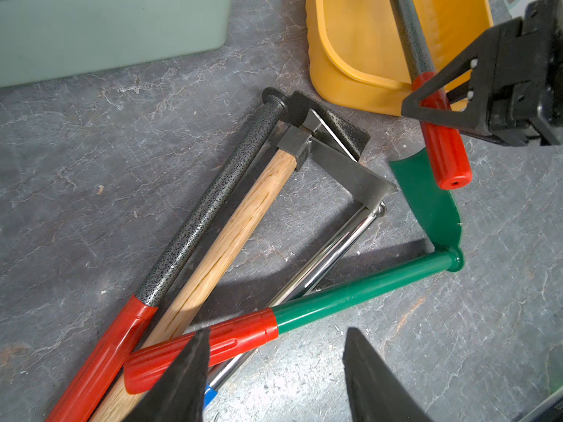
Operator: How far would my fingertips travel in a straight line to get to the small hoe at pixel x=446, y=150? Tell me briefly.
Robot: It's 21.2cm.
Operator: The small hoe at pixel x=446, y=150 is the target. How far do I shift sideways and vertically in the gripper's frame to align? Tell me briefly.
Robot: Move 14.8cm right and 3.7cm up.
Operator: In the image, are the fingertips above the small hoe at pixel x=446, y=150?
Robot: No.
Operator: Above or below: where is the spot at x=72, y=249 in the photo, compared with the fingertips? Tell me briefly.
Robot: The spot at x=72, y=249 appears above the fingertips in the photo.
